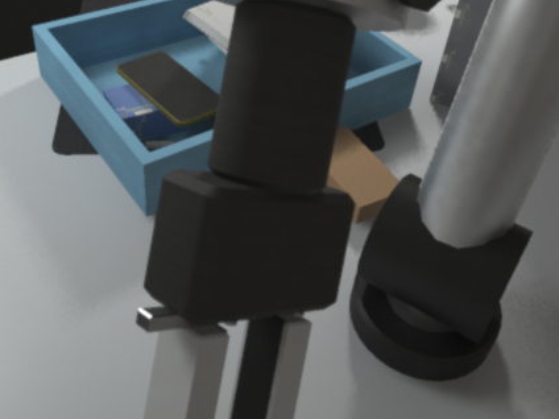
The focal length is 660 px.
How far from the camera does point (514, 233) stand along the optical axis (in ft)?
1.77

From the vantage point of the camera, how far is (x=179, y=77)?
2.622 feet

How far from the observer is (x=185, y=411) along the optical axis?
0.790 ft

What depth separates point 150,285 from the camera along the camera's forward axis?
0.795 feet

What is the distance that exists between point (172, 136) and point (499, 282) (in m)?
0.44

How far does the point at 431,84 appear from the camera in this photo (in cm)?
93.8

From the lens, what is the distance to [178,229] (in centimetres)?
23.0

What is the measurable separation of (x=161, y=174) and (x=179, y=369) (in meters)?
0.45

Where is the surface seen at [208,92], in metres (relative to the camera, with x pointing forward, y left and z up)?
(0.779, 0.085, 0.140)

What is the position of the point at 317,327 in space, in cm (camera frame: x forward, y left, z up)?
(63.3, -3.6, -11.0)

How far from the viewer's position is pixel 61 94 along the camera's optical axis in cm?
81.2

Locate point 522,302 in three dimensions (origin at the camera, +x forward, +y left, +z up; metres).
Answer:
(0.675, -0.247, -0.093)

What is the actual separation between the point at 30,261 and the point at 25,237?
0.03 meters

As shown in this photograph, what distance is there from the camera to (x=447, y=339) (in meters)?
0.59

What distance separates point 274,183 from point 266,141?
0.01 metres

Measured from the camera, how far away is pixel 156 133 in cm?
78.8
